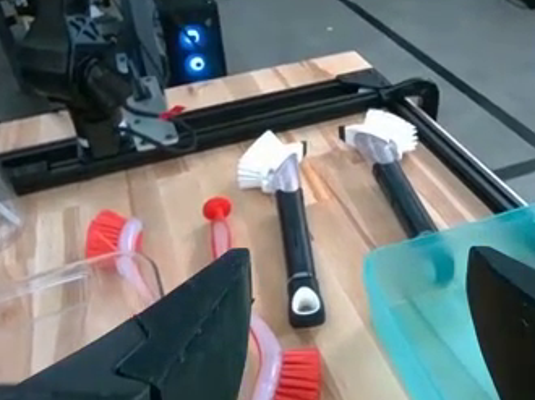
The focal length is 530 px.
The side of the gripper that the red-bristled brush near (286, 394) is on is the left.
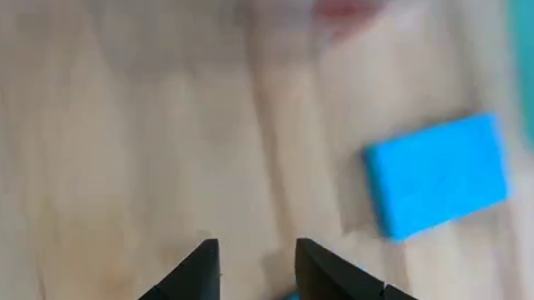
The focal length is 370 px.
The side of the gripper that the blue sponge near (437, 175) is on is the right.
